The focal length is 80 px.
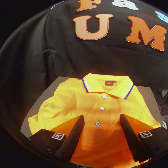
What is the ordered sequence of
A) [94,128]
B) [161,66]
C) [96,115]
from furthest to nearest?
[161,66] → [96,115] → [94,128]

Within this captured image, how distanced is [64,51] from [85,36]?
0.866ft

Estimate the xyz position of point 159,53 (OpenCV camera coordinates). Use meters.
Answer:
(0.642, -0.341, 0.347)

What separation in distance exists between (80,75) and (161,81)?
910 millimetres

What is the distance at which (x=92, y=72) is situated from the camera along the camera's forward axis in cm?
73.0

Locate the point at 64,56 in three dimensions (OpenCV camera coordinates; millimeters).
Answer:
(-215, -314, 703)

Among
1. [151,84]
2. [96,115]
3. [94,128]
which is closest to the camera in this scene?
[94,128]

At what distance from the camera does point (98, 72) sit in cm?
71.3

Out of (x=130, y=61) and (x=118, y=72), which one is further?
(x=118, y=72)

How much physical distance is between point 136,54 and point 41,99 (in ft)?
2.392

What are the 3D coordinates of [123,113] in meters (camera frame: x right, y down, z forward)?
(0.078, 0.071, 0.129)

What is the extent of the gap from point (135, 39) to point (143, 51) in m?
0.141

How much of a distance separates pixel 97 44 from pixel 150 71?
1.869ft

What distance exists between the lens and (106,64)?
24.87 inches

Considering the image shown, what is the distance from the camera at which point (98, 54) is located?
59.9 centimetres

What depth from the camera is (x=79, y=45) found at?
1.935ft

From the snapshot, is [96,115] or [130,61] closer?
[96,115]

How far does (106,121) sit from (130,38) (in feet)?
2.141

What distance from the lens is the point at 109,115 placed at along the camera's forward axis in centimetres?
13.7

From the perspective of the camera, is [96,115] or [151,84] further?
[151,84]

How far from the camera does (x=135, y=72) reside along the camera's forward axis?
0.566 meters

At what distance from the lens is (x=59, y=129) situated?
87 millimetres

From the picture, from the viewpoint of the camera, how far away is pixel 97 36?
1.597 ft
